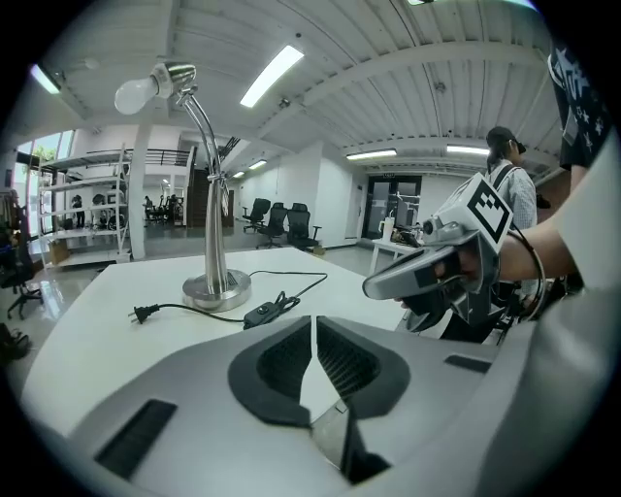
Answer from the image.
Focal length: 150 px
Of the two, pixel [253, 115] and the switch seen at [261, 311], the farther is pixel [253, 115].
